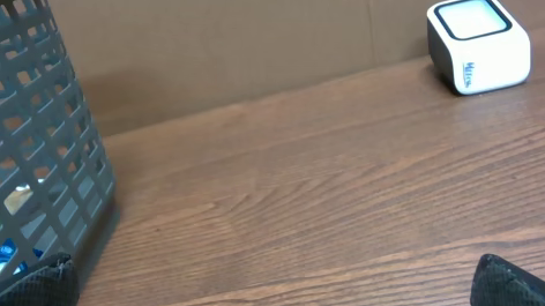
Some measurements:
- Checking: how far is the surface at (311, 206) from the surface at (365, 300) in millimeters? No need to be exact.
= 116
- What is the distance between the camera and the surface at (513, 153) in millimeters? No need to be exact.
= 361
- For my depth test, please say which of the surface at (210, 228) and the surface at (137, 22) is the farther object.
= surface at (137, 22)
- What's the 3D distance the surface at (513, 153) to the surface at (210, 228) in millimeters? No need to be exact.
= 305
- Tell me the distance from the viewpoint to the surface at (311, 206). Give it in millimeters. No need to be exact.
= 371
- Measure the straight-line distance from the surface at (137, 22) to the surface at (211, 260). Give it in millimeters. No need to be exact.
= 410
